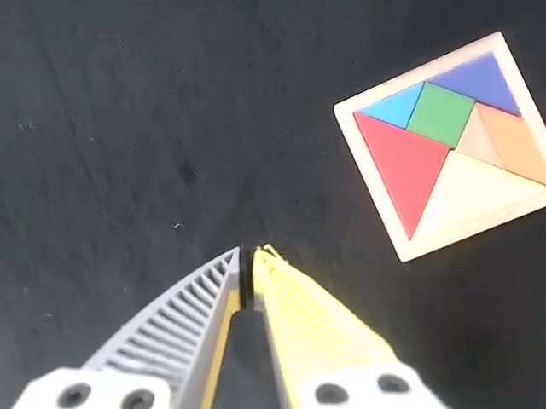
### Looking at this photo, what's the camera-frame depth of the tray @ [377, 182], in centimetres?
~27.3 centimetres

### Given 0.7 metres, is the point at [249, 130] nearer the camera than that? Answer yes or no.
yes

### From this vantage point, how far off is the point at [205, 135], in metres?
~0.288 metres

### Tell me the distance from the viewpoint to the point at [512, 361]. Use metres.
~0.268 metres

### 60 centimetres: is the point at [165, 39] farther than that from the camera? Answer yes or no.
no

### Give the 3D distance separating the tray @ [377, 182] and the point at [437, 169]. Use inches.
~1.6 inches

